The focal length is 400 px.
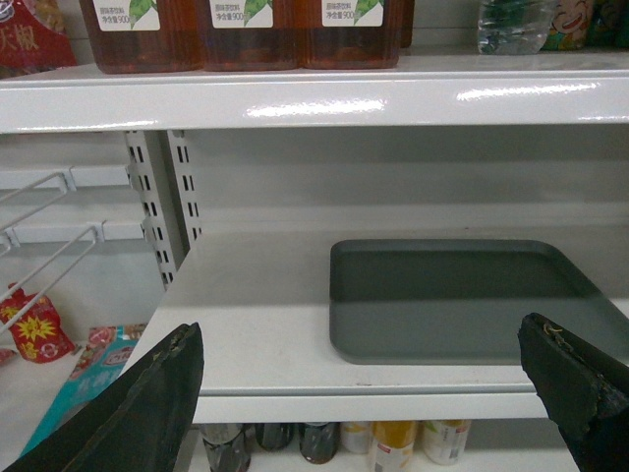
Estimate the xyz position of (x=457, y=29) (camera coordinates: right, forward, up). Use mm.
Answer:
(179, 528, 288)

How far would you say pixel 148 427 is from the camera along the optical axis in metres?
0.077

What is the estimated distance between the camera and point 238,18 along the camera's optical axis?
24.9 centimetres

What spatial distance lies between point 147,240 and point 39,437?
0.331 metres

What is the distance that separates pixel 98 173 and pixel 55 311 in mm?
298

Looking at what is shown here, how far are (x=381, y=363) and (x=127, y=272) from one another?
52.9cm

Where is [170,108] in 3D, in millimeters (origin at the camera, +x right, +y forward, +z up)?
(-94, 244, 84)

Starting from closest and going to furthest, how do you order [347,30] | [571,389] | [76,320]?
[571,389] < [347,30] < [76,320]

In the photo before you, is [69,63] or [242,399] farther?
[69,63]

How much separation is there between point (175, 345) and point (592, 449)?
88 millimetres

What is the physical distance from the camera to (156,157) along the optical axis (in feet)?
2.114

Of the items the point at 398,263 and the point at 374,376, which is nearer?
the point at 374,376

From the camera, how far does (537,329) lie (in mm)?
94

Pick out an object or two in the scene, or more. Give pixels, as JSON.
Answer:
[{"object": "clear water bottle", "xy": [510, 25]}]

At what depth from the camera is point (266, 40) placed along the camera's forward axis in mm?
255

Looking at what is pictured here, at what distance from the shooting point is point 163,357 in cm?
8.2

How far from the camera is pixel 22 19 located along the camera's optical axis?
0.464 meters

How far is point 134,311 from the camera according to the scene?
77.3cm
